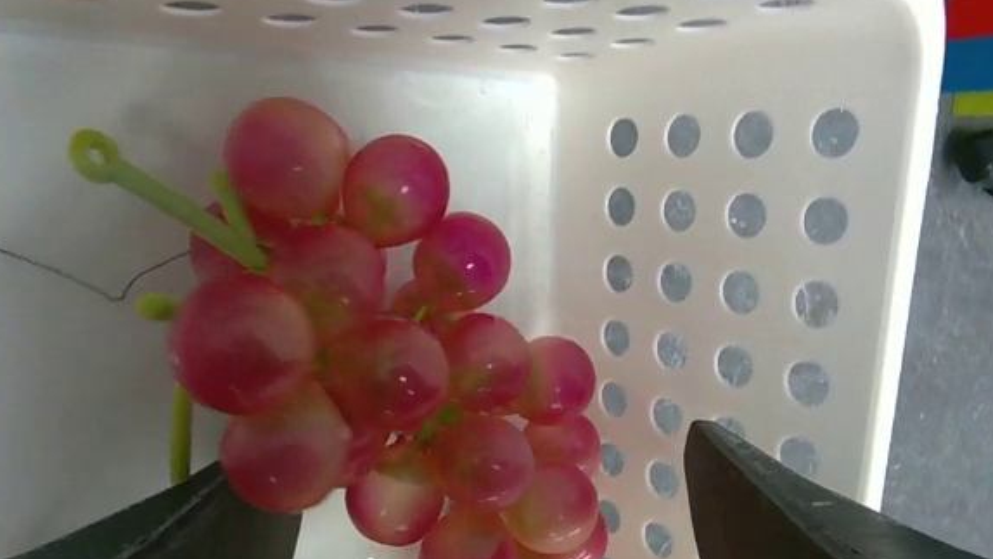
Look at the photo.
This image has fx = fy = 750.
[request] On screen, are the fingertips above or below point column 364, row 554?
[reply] above
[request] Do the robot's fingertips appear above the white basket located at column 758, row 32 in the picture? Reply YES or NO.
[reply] NO
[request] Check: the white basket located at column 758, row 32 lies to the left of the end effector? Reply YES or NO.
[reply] NO
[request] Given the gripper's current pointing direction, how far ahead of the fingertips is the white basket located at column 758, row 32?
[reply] 0.039 metres
